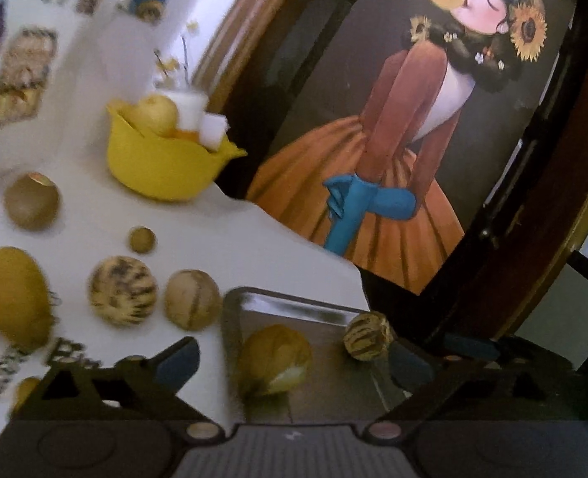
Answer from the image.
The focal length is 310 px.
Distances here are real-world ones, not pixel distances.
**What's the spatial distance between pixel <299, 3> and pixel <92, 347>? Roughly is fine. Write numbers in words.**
thirty-one inches

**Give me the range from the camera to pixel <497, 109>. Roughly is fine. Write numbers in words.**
twenty-seven inches

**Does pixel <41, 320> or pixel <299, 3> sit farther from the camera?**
pixel <299, 3>

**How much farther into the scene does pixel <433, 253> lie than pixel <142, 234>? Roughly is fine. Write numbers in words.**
twenty-two inches

